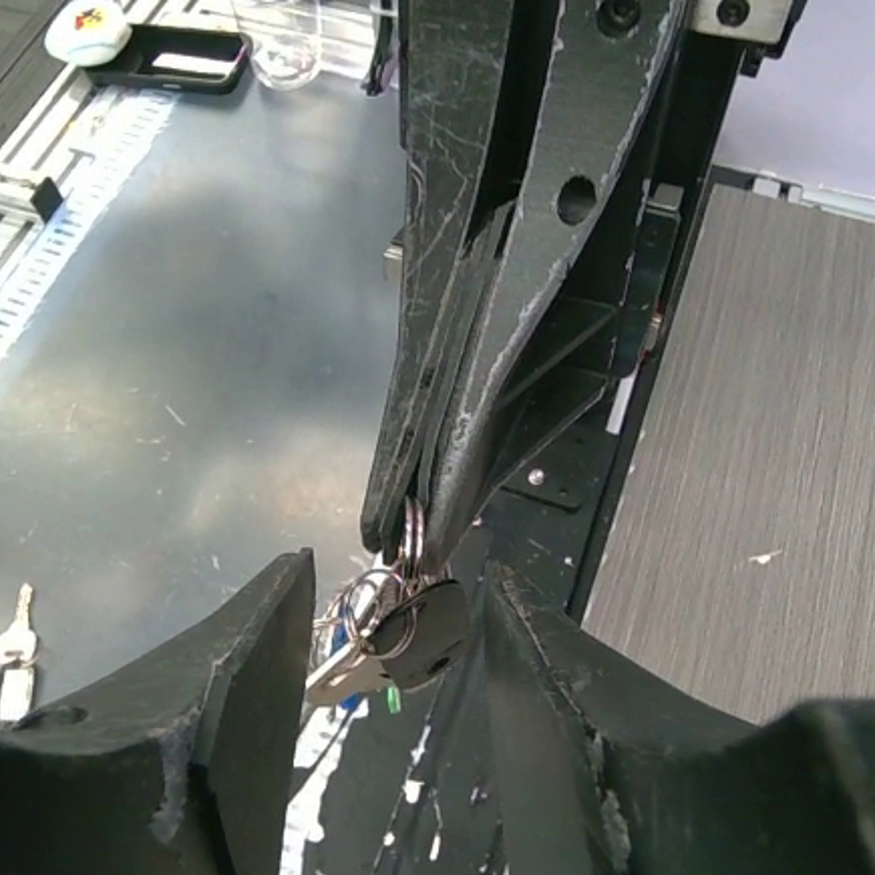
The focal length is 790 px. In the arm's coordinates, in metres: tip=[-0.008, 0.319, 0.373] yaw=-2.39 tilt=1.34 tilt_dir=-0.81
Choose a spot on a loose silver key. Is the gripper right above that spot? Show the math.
Loose silver key: at (13, 648)
Going straight down, the gripper lands at: (397, 601)
Gap right in the picture: about -0.262 m
Gap up in the picture: about 0.077 m (as if seen from straight overhead; perspective puts the point's pixel below the landing spot)
Picture right, in the arm's axes = (cos(yaw), sin(yaw)) = (cos(-2.39), sin(-2.39)) = (-0.731, -0.683)
Picture up, in the arm's axes = (-sin(yaw), cos(yaw)) = (0.683, -0.731)
Move = gap right * picture right + gap up * picture up = -0.262 * (-0.731, -0.683) + 0.077 * (0.683, -0.731) = (0.244, 0.123) m
Target = tip + move = (-0.008, 0.319) + (0.244, 0.123) = (0.236, 0.442) m
Distance to move = sqrt(0.244^2 + 0.123^2) = 0.273 m
Lined up (within 0.02 m)? 0.273 >= 0.02, so no
